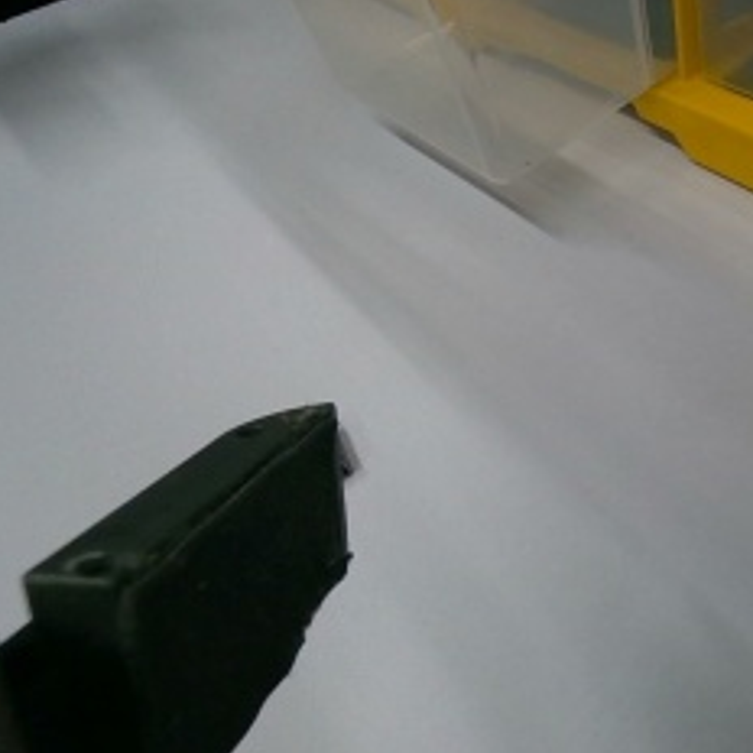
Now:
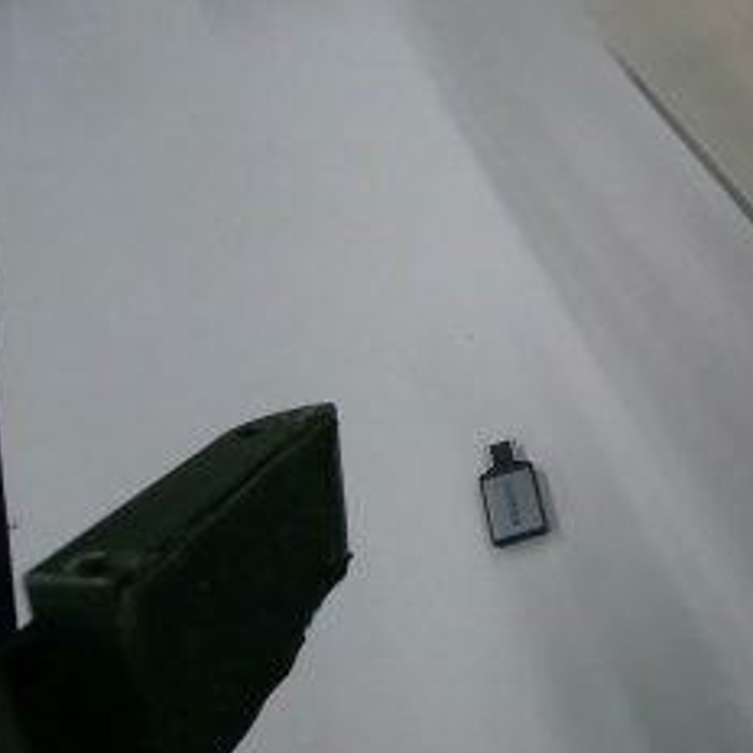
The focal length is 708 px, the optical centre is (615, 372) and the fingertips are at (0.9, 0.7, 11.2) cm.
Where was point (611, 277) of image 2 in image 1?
[391, 273]
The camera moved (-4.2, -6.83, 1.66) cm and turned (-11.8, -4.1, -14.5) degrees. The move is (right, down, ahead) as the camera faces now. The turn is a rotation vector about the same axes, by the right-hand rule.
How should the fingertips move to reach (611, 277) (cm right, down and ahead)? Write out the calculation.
Match in image 1: (391, 273)
Lens distortion: small
Corrected for the turn = (391, 273) rotated by (11.8, 4.1, 14.5) degrees = (485, 72)
Parallax in y = 72 − 277 = -205 px
Pixels from centre = 72 − 372 = -300 px
Depth = (focal length × move down − pixels from centre × move ahead) / parallax = (708 × (-6.83) − (-300) × 1.66) / (-205) = (-4835.64 − (-498)) / (-205) = -4337.64 / (-205) = 21.2 cm
Right of the camera = (x − centre x) × depth / focal length = (611 − 615) × 21.2 / 708 = -0.1 cm
Down from the camera = (y − centre y) × depth / focal length = (277 − 372) × 21.2 / 708 = -2.8 cm
Offset = (right, down, depth) − fingertips = (-0.1, -2.8, 21.2) − (0.9, 0.7, 11.2) = (-1.0, -3.5, 10.0) cm
Between the fingers? no
